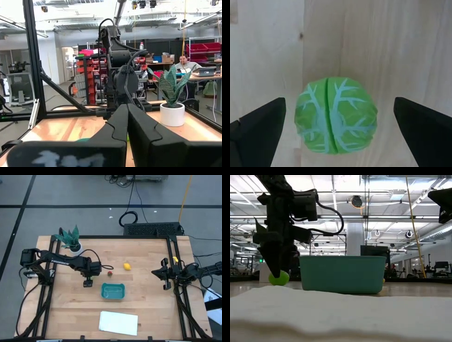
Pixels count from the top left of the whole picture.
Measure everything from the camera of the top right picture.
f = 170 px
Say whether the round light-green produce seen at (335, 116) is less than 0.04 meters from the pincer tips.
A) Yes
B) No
A) Yes
